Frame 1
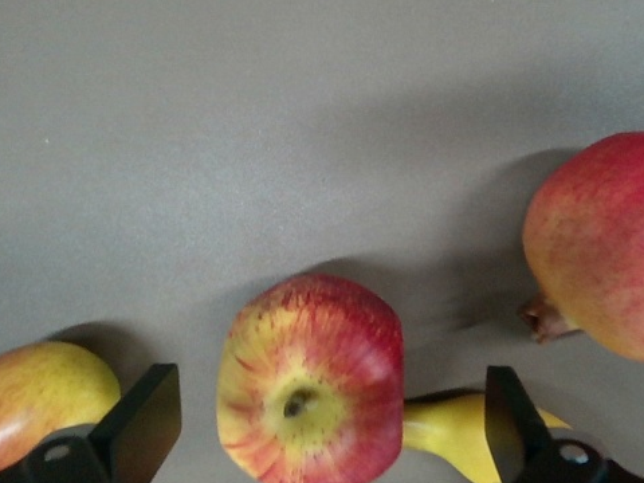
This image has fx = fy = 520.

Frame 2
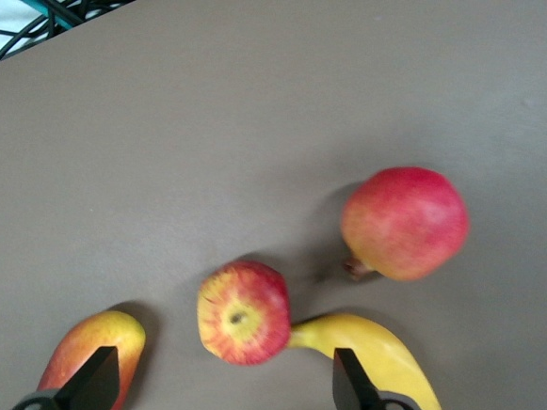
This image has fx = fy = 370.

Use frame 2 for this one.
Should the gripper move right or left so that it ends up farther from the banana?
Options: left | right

left

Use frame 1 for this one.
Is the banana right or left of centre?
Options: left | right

right

